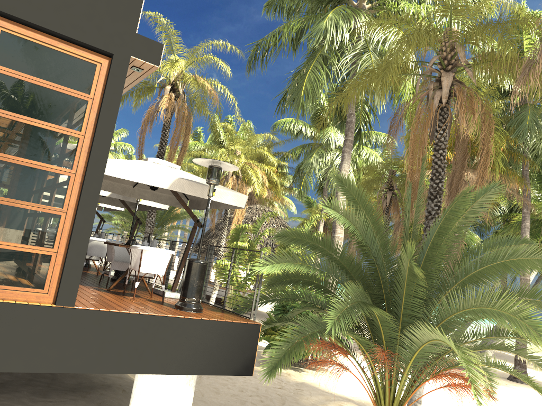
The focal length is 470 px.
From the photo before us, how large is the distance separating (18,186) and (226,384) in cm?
670

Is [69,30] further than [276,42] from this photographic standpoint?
No

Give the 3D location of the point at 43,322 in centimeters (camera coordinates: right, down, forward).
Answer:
(-244, 137, 502)

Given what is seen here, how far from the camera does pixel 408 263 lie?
20.0 ft

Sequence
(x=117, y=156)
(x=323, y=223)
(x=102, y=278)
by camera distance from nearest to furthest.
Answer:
1. (x=102, y=278)
2. (x=323, y=223)
3. (x=117, y=156)

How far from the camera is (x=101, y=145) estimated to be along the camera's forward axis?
5.41 meters

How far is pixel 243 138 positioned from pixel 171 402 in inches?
1481

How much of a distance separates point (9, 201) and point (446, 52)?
9120mm

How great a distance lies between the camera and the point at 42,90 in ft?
17.0

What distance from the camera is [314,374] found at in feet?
40.8

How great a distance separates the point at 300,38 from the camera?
1706 cm

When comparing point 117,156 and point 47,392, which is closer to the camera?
point 47,392

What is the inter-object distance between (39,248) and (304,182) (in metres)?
27.0

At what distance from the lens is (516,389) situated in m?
17.0

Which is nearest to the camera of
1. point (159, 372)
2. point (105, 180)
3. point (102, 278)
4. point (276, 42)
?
point (159, 372)

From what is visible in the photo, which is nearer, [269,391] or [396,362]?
[396,362]

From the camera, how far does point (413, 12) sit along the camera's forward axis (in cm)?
1575

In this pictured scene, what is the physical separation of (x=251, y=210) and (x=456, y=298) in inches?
834

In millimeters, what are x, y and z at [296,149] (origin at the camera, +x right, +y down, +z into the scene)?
(1762, -3138, 32898)

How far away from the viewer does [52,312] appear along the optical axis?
16.6 ft

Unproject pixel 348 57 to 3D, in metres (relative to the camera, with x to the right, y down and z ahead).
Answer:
(2.50, -4.39, 15.11)

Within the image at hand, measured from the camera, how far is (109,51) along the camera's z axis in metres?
5.50

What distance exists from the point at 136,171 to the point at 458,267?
5.29m
